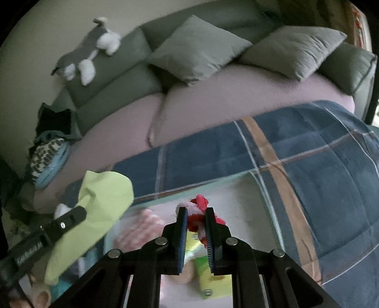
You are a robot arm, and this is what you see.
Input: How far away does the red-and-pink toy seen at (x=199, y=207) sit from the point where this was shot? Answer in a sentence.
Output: The distance between the camera and the red-and-pink toy seen at (x=199, y=207) comes out to 0.125 metres.
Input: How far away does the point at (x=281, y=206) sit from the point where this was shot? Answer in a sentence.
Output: The distance between the camera and the point at (x=281, y=206) comes out to 0.192 metres.
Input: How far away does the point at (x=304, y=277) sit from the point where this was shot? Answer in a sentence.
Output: The distance between the camera and the point at (x=304, y=277) comes out to 0.035 metres.
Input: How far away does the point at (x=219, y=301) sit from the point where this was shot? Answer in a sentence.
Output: The distance between the camera and the point at (x=219, y=301) comes out to 0.133 metres.
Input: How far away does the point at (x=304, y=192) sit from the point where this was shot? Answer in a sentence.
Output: The distance between the camera and the point at (x=304, y=192) comes out to 0.186 metres.
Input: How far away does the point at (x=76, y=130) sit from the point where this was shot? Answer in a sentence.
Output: The distance between the camera and the point at (x=76, y=130) comes out to 1.018 metres.
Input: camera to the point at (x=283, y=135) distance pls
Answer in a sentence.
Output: From the lens, the point at (x=283, y=135) is about 0.278 metres away.
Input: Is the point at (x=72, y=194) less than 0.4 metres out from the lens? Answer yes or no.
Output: No.
